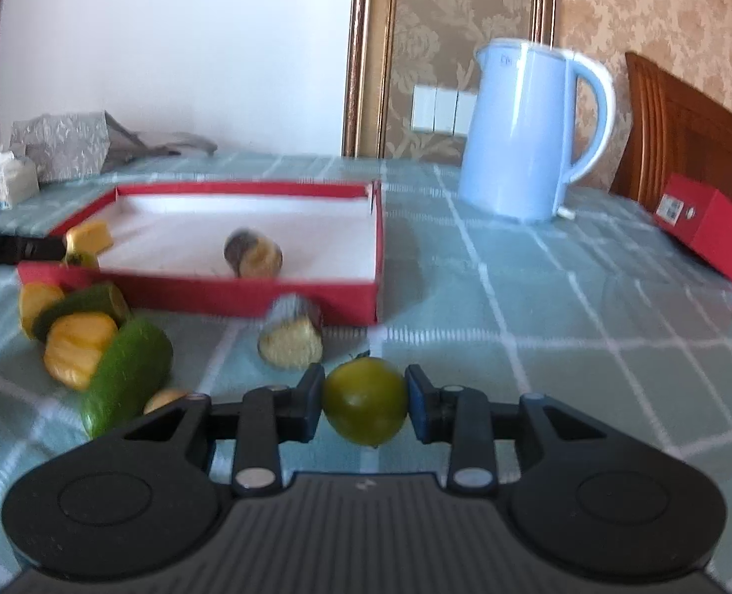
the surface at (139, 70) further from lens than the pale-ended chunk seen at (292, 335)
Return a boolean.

True

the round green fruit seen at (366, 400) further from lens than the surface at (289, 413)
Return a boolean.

True

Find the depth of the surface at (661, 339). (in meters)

About 0.244 m

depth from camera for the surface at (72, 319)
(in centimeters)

About 17.4 cm

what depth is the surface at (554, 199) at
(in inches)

About 17.3 in

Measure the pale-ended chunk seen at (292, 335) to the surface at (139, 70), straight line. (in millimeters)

About 930 mm

